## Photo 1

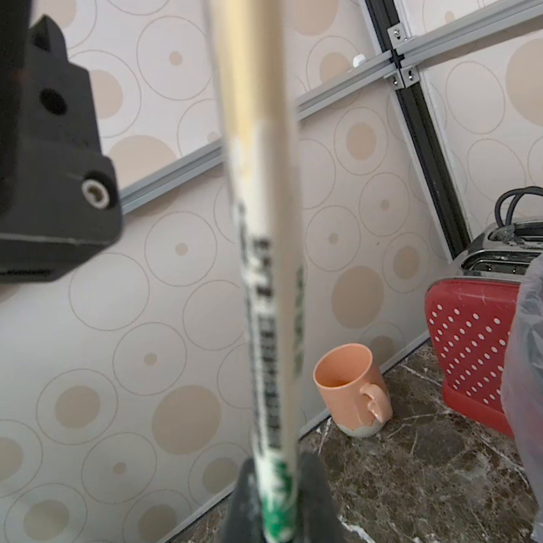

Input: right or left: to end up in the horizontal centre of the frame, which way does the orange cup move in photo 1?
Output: left
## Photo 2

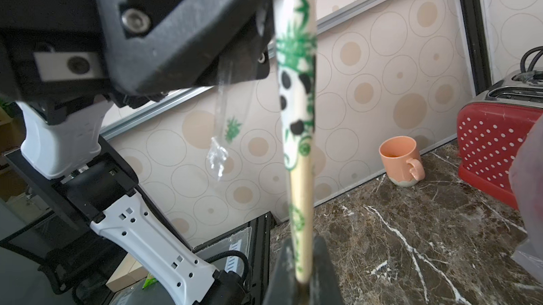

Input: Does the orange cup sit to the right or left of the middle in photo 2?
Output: right
